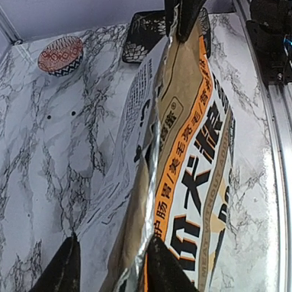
Q: Not the length, the width: how wide is the red-patterned small bowl at (61, 54) (mm)?
A: 118
